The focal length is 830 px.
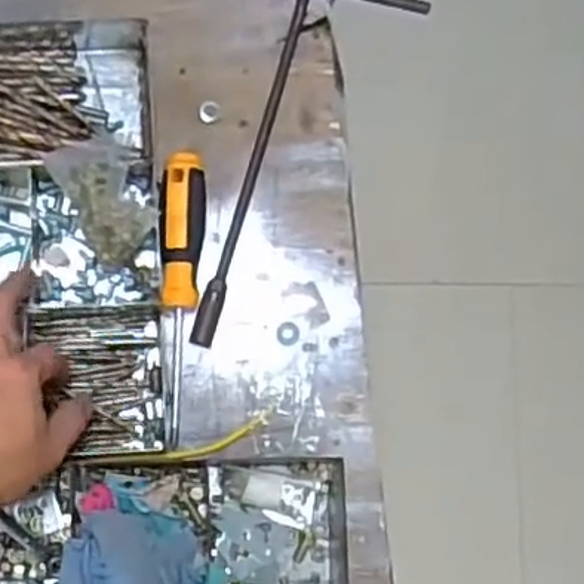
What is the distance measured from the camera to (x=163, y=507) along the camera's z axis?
1.779 ft

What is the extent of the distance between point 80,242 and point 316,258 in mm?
170

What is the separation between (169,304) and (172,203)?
69 millimetres

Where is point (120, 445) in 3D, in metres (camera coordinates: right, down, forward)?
(-0.119, 0.106, 0.565)

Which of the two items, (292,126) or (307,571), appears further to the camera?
(292,126)

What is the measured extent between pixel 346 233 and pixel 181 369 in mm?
154

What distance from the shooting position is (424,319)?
1488 millimetres

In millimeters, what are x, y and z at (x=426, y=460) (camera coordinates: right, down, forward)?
(227, 291, 1454)

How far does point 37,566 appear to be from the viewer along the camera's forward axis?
0.529 m

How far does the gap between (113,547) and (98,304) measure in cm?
17.6

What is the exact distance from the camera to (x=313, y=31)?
2.198 ft

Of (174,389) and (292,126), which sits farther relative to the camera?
(292,126)

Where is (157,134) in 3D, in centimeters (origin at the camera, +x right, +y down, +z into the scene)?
(-9.8, -11.2, 62.0)

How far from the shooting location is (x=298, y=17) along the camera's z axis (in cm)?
66.4

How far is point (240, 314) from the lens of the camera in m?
0.622

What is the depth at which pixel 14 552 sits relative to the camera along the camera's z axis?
0.527 m

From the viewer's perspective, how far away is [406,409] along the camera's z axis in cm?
149.3

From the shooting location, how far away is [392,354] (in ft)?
4.993

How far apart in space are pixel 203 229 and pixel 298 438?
164 millimetres

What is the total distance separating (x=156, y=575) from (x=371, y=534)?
164 millimetres
